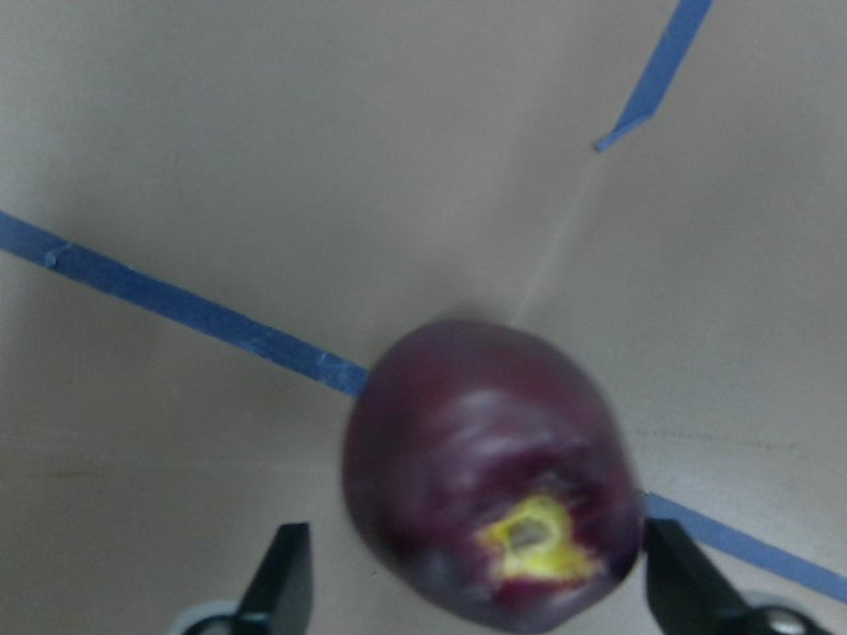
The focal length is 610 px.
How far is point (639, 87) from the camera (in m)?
0.19
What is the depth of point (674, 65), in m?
0.19
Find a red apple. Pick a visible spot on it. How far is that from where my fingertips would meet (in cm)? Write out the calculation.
Where the fingertips would meet: pixel (474, 539), depth ≈ 16.0 cm
Red apple: pixel (490, 483), depth ≈ 13.5 cm
Ahead = object depth - fingertip depth = 13.5 - 16.0 = -2.5 cm
Right of the fingertips ≈ 0.1 cm
Down from the fingertips ≈ -2.1 cm
Distance = sqrt(ahead^2 + right^2 + down^2) = sqrt((-2.5)^2 + 0.1^2 + (-2.1)^2) = 3.3 cm
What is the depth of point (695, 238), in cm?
20.4
